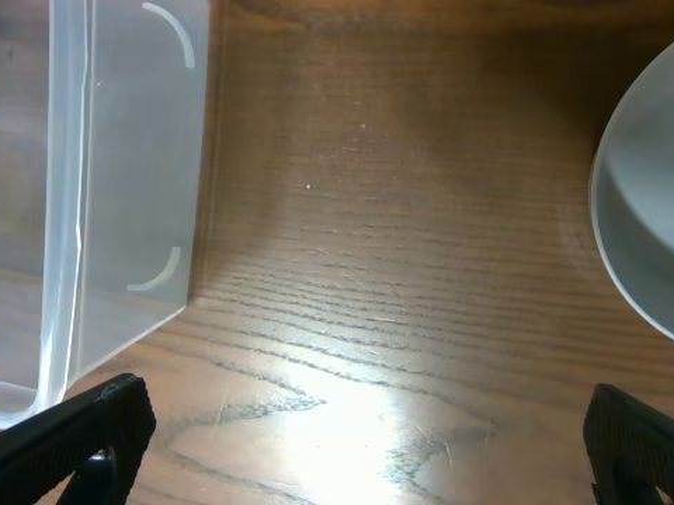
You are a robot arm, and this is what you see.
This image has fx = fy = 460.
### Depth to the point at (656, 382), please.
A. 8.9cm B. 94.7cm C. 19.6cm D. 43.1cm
C.

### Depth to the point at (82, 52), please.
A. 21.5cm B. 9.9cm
A.

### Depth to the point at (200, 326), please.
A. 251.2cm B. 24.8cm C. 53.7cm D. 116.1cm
B.

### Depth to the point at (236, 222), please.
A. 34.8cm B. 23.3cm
B.

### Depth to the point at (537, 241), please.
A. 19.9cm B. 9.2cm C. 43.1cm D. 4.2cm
A.

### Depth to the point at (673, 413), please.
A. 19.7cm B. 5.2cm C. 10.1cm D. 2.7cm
A.

